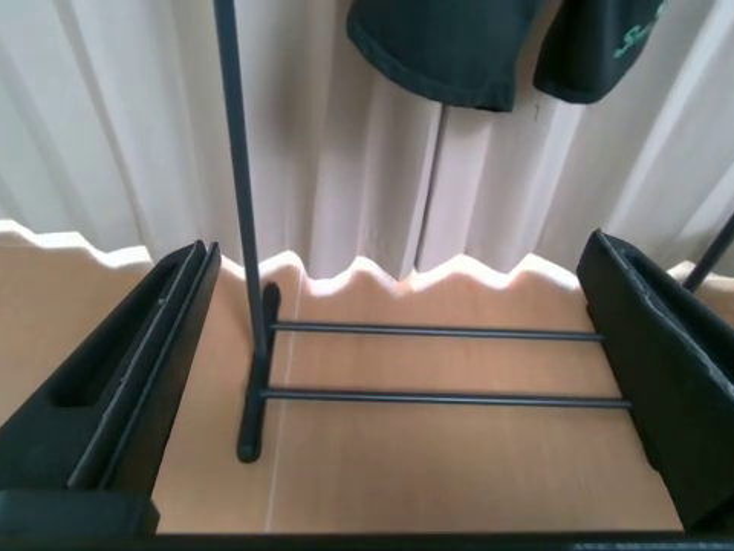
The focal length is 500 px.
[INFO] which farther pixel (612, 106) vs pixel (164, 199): pixel (164, 199)
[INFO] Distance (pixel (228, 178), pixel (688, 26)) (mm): 874
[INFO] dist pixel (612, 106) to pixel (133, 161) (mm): 962
